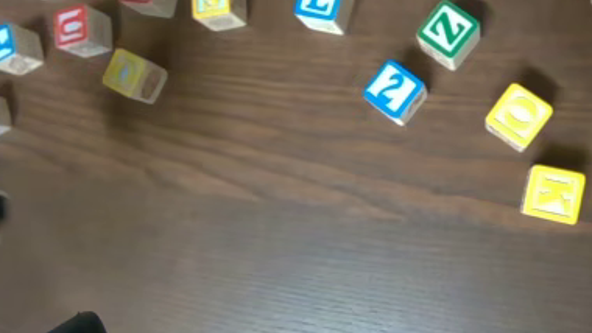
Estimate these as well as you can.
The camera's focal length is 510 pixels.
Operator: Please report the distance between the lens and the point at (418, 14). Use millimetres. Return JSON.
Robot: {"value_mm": 349}
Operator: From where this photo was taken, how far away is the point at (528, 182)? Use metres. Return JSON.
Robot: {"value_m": 0.291}
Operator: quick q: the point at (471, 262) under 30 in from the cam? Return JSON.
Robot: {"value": true}
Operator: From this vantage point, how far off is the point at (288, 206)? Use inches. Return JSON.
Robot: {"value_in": 14.7}
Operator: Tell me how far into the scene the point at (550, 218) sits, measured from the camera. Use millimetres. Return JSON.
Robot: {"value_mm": 283}
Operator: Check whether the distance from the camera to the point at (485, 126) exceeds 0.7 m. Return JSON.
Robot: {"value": false}
